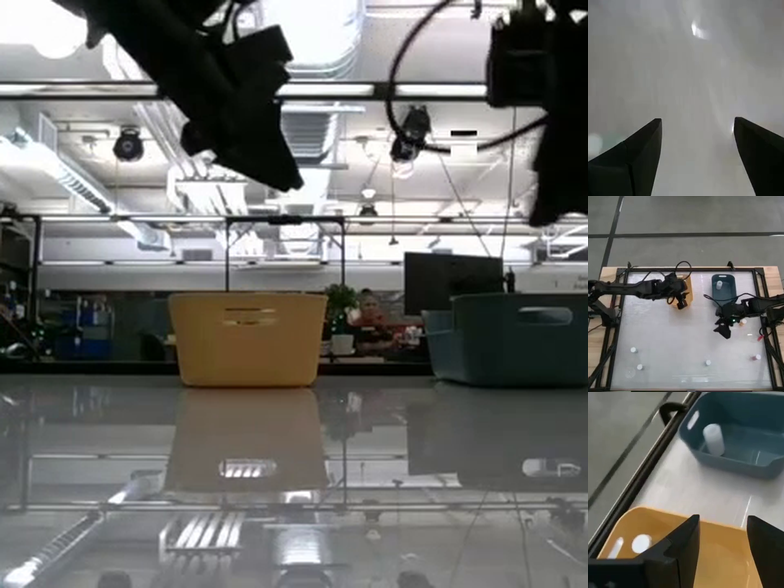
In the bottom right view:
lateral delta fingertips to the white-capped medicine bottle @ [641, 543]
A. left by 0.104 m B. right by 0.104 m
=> A
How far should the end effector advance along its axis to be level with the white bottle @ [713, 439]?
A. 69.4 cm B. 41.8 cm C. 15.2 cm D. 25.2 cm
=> D
